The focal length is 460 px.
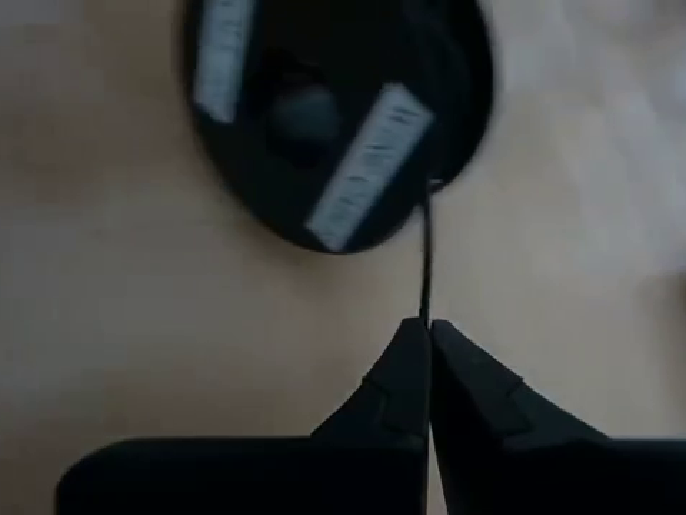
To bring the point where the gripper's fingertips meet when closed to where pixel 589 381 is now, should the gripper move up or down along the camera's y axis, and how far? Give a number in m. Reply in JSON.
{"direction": "down", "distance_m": 0.027}

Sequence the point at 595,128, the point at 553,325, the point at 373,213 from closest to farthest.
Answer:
the point at 373,213, the point at 553,325, the point at 595,128

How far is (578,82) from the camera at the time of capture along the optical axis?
0.707 feet

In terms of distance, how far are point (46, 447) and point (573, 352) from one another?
162 mm

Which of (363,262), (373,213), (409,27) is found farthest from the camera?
(363,262)

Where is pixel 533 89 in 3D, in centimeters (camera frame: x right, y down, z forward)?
(8.5, -7.5, 20.1)

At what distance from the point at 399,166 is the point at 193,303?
0.062 metres

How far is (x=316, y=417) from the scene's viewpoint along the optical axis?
125mm

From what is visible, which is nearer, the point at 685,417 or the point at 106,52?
the point at 106,52

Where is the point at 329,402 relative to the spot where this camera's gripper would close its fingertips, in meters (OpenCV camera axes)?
(-0.024, 0.020, 0.020)

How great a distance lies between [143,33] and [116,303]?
0.078 m

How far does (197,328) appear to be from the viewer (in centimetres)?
12.1

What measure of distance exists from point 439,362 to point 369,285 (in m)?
0.062

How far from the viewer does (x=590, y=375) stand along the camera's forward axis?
0.548 feet

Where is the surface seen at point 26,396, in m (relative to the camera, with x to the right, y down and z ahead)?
(-0.067, 0.030, 0.104)

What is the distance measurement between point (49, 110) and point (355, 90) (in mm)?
78

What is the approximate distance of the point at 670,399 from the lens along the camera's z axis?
18.0 cm

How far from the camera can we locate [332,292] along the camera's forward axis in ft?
0.451

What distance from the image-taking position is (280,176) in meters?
0.119

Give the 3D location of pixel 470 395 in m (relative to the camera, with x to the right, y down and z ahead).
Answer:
(0.019, 0.021, 0.068)

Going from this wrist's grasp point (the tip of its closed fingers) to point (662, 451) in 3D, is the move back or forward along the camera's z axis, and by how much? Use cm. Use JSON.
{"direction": "back", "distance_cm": 7.4}

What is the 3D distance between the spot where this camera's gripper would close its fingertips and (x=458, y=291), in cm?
5.1

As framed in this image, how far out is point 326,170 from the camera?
0.114m

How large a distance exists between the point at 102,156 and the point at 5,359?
0.171ft

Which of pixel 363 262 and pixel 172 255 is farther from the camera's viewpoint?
pixel 363 262

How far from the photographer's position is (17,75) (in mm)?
122
